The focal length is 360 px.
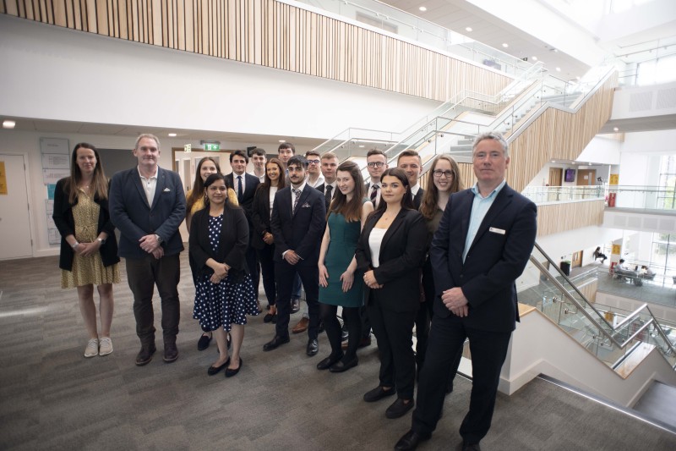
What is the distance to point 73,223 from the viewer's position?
3.27 meters

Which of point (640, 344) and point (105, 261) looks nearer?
point (105, 261)

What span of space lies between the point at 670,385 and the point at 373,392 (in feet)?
23.8

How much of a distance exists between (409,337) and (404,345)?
7cm

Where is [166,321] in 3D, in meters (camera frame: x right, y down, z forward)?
(-1.53, 0.85, 3.23)

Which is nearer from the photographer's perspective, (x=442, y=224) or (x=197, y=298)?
(x=442, y=224)

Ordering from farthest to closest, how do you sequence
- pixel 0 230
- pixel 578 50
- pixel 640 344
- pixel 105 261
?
pixel 578 50, pixel 0 230, pixel 640 344, pixel 105 261

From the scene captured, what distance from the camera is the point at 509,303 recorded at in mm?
1992

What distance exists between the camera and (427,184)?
2621 mm

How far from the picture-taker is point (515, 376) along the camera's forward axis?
9.20 ft

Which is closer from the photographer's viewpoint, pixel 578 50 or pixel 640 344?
pixel 640 344

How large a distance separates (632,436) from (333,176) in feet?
10.5

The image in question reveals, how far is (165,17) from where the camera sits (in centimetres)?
661

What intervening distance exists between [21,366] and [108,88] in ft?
16.5

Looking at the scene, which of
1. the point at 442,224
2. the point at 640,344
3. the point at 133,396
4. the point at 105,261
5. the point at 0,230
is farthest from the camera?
the point at 0,230

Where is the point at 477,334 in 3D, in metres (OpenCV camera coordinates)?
(0.78, 0.61, 2.02)

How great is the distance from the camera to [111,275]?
339 cm

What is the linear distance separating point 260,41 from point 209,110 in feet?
6.24

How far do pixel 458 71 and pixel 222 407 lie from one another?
1224 centimetres

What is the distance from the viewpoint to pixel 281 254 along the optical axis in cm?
337

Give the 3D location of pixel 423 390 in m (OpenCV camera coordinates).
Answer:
(0.51, 0.98, 2.15)

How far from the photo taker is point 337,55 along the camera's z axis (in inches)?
356

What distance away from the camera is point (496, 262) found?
194cm
